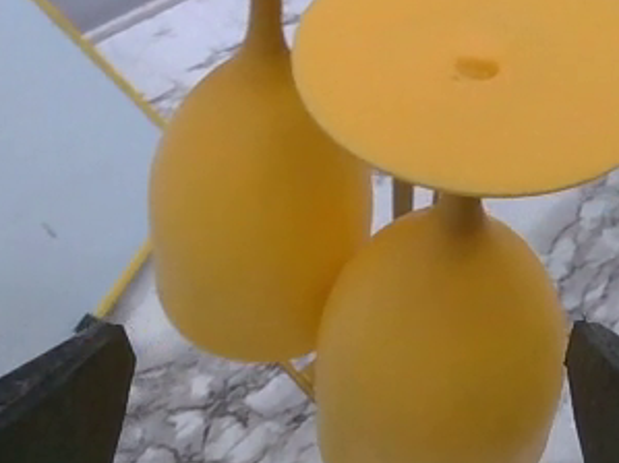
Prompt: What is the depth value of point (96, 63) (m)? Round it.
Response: Depth: 0.50 metres.

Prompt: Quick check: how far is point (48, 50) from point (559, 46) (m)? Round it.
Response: approx 0.39 metres

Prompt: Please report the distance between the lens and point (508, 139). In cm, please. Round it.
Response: Roughly 14 centimetres from the viewpoint.

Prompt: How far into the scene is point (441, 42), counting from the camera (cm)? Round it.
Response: 16 centimetres, roughly.

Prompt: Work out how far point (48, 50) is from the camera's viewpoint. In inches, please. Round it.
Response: It's 19 inches away.

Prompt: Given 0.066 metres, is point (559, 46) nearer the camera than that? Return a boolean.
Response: false

